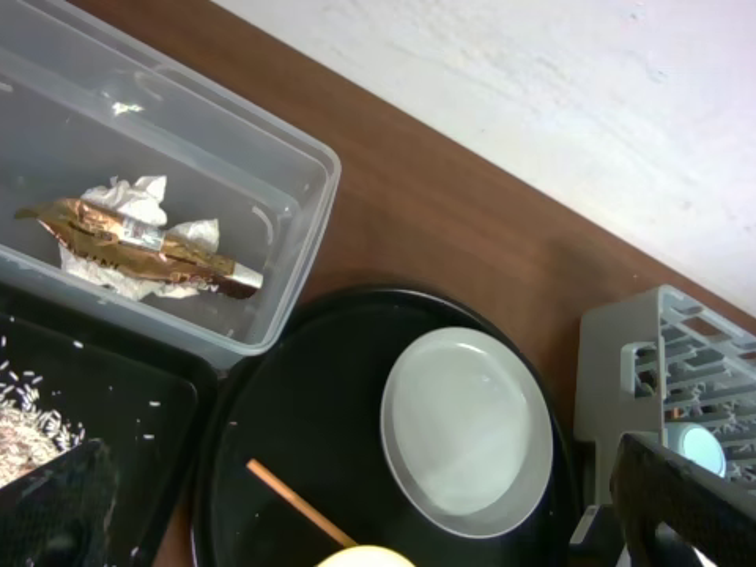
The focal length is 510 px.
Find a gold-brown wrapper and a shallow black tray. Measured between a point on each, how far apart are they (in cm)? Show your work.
Gold-brown wrapper: at (104, 237), depth ≈ 36.4 cm
Shallow black tray: at (296, 415), depth ≈ 43.1 cm
Gap across the image ≈ 19.3 cm
Depth gap = 43.1 - 36.4 = 6.7 cm
Straight-line distance = sqrt(gap across the image^2 + depth gap^2) = sqrt(19.3^2 + 6.7^2) = 20.4 cm
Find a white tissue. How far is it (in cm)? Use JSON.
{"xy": [133, 199], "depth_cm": 38.2}
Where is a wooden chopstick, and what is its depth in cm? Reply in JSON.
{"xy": [265, 474], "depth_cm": 40.2}
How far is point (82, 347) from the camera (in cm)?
37.4
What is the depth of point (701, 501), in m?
0.071
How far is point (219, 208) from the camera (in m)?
0.460
